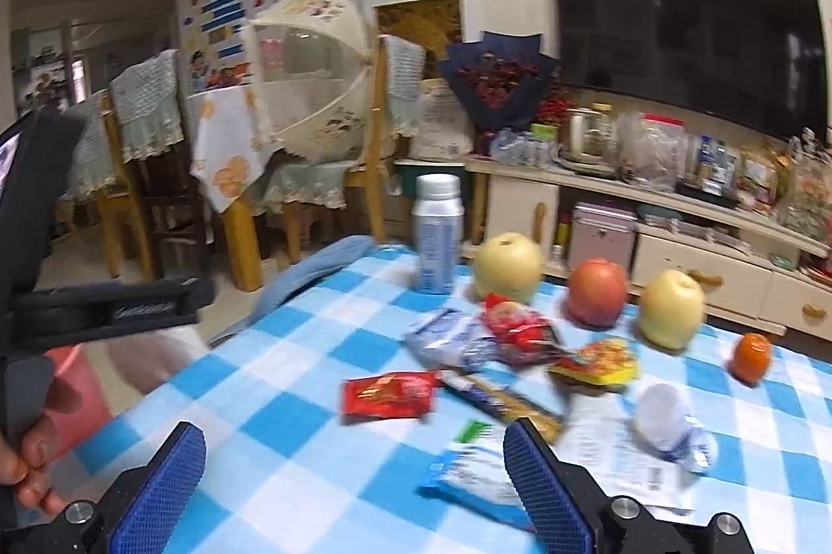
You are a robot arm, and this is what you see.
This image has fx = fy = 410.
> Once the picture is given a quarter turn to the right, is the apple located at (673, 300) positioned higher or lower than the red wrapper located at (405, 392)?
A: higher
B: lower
B
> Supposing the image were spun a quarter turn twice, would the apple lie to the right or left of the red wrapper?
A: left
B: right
A
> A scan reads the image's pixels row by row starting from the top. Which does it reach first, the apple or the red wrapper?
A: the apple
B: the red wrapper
A
